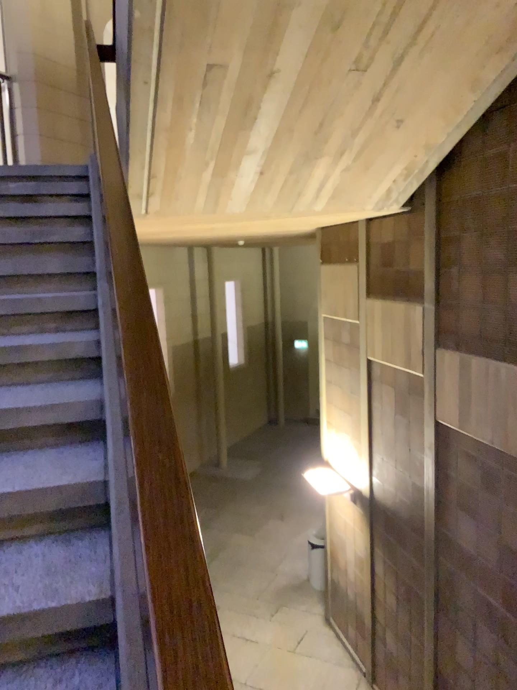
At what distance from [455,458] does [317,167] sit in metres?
2.39

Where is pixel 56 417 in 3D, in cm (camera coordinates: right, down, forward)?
(-65, 26, 187)

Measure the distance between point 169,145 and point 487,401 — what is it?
2646mm

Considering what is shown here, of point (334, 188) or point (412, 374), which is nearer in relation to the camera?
point (334, 188)

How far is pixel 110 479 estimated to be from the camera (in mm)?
1411

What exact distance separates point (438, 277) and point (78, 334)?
307cm

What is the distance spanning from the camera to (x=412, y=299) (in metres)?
4.80

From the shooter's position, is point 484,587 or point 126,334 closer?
point 126,334

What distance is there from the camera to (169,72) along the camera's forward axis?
2.91 meters

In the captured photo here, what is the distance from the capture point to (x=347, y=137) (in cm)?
367

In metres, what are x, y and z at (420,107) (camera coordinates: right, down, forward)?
(0.98, -1.38, 3.48)

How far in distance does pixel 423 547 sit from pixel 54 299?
388 centimetres

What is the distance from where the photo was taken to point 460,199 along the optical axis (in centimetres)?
410

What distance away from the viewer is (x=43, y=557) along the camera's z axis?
1.45 meters

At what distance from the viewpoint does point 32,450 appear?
1796 mm

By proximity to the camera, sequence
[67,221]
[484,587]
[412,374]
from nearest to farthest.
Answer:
[67,221] → [484,587] → [412,374]

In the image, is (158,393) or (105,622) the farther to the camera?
(105,622)

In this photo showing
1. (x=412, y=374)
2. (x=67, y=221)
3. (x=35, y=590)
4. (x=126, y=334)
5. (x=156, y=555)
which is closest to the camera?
(x=156, y=555)

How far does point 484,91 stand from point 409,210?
135 centimetres

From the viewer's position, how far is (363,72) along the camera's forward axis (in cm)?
312

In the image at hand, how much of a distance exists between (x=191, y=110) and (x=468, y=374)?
2.57 m

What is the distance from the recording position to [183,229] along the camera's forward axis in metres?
4.99

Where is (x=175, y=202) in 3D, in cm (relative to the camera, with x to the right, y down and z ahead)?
(-60, -99, 423)
